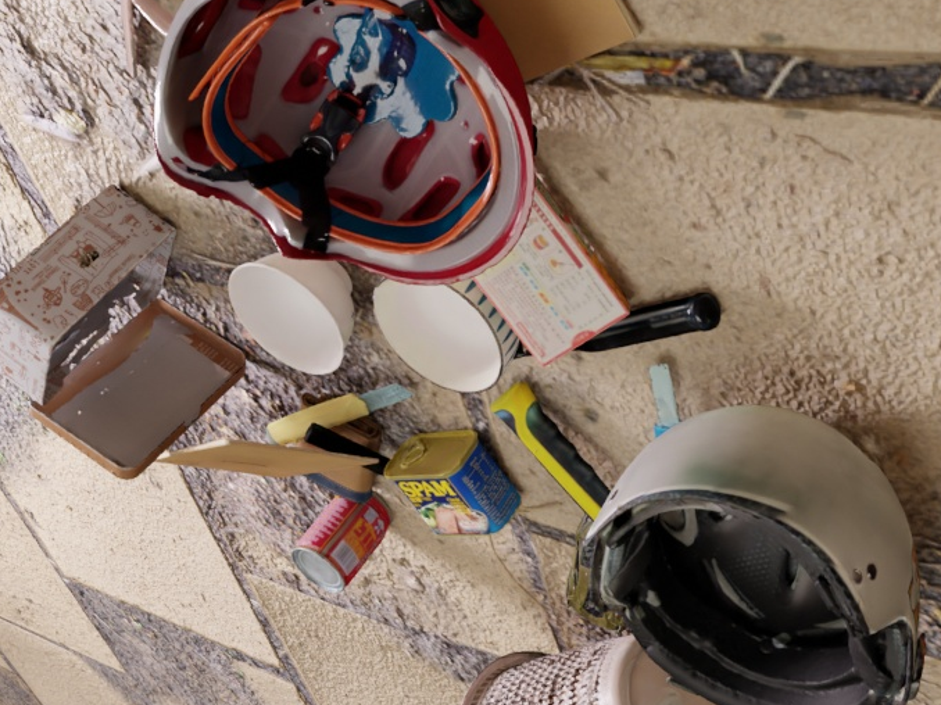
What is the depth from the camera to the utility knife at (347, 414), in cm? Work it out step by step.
Edge pixels: (268, 436), (403, 386)
Real size across the view ≈ 13.4 cm
Size in the image = √((403 − 268)² + (436 − 386)²) = 144 px
Focal length ≈ 1270 px
Depth = focal length × real size ÷ size in the image = 1270 × 13.4 ÷ 144 = 118.2 cm
